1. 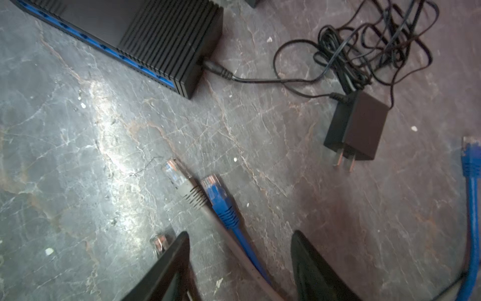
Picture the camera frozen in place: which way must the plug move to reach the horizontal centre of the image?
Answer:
left
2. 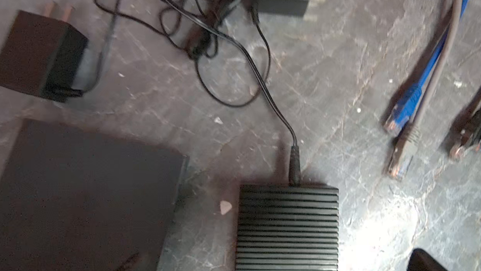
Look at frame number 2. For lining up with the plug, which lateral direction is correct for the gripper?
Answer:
left
